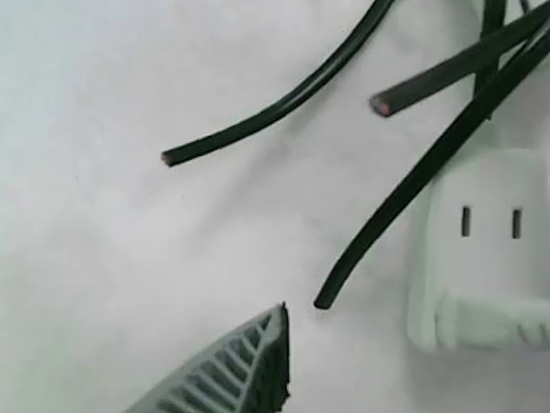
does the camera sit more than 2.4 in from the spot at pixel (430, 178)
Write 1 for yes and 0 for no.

1

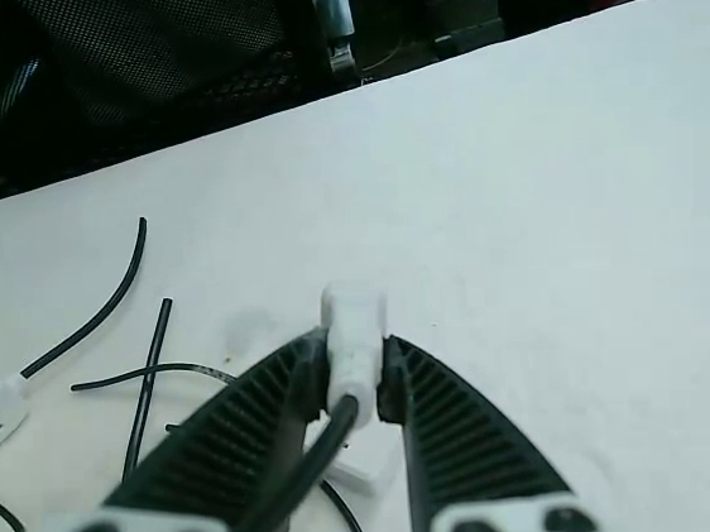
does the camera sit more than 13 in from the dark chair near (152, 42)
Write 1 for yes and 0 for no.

1

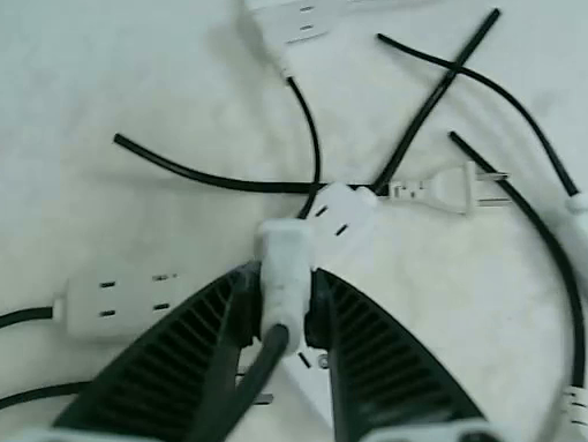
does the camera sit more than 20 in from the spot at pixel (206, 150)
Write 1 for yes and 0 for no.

0

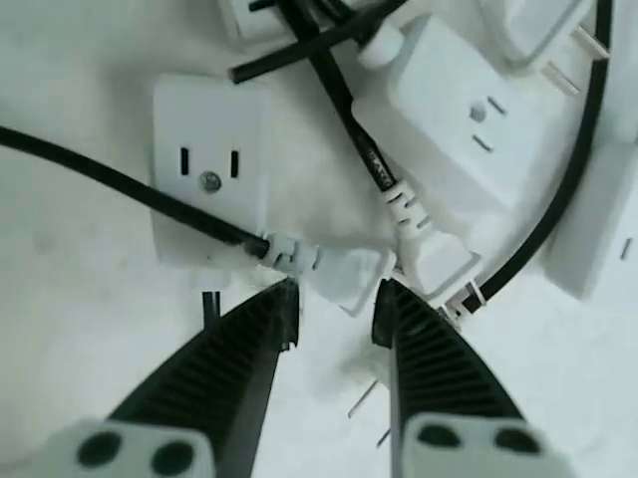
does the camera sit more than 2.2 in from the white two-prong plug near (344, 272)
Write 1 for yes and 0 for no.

1

